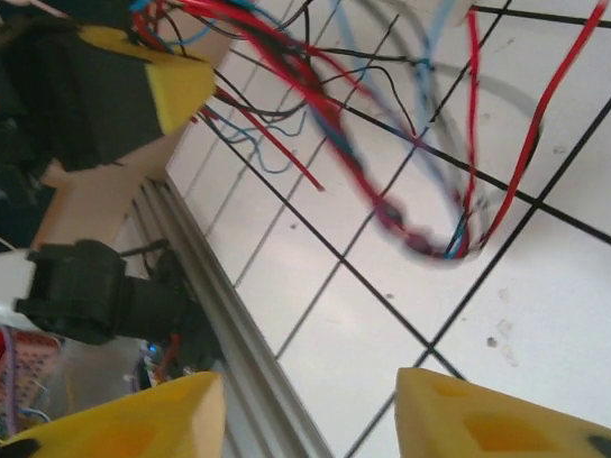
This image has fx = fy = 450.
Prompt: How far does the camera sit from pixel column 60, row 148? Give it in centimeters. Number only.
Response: 21.0

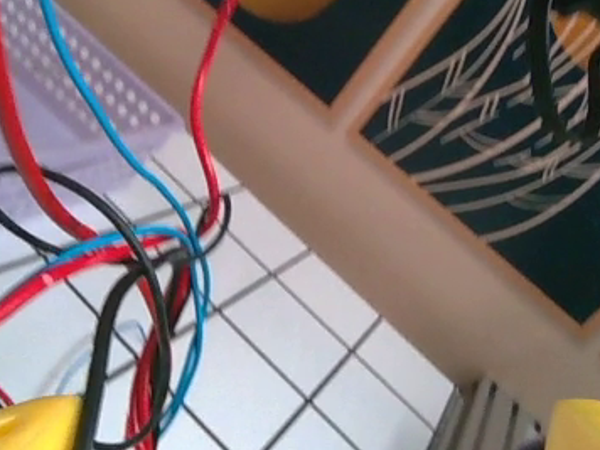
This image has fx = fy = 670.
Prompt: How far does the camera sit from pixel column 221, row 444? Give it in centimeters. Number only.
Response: 43.4

